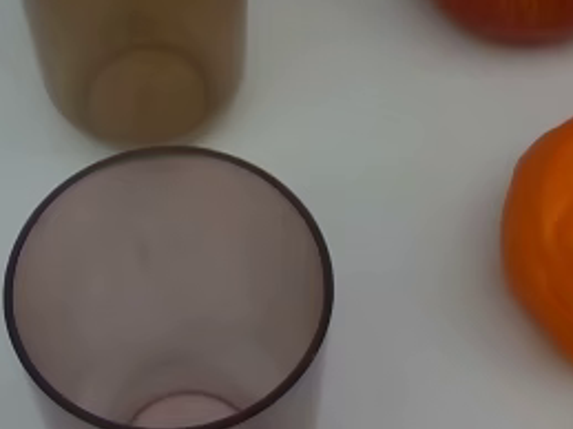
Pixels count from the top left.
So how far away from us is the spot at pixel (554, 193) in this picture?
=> about 376 mm
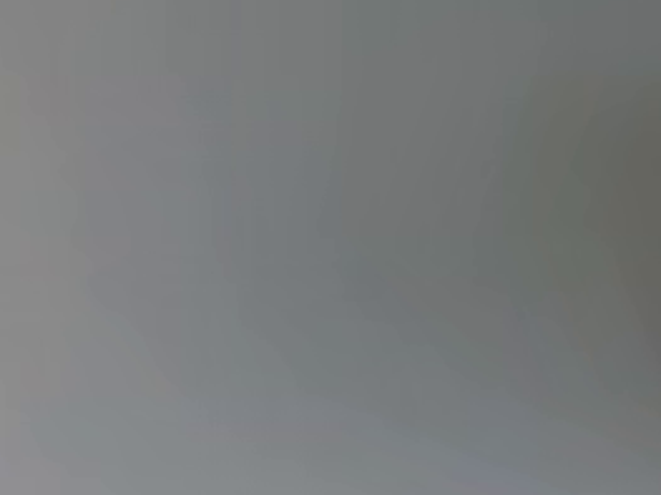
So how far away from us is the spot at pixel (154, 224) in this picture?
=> about 213 mm
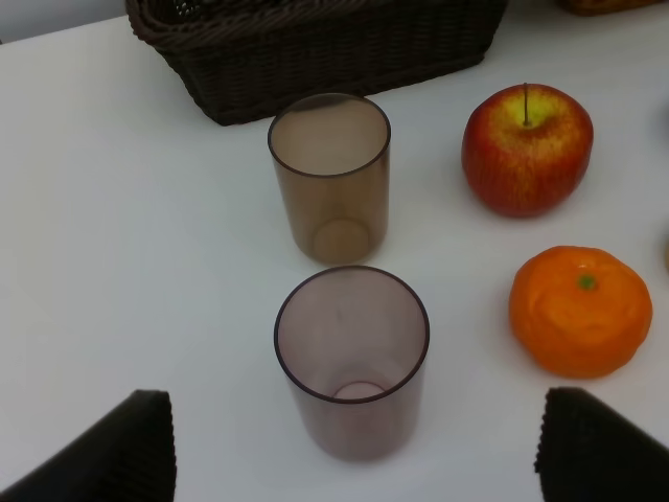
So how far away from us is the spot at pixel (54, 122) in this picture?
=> about 516 mm
